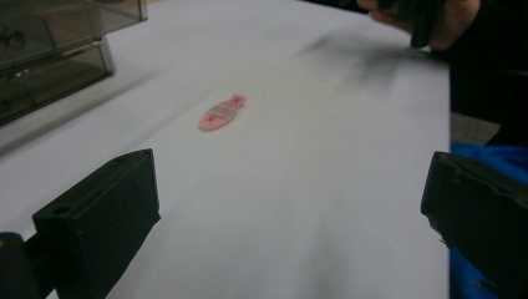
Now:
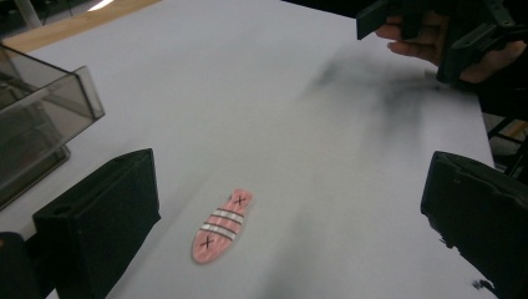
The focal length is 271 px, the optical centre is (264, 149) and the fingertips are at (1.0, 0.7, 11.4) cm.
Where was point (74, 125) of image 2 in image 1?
[121, 22]
